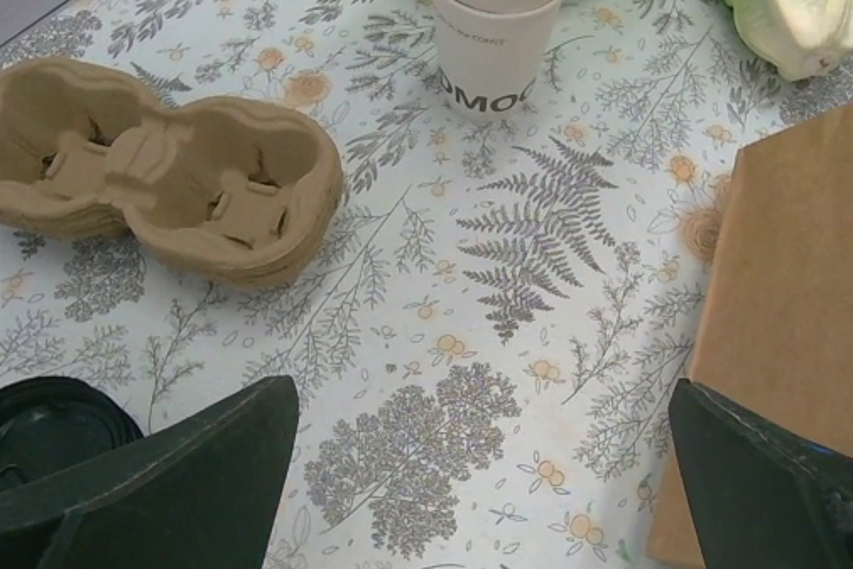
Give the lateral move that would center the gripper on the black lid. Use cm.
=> left: 23.3
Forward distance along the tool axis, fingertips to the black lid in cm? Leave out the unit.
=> 9.0
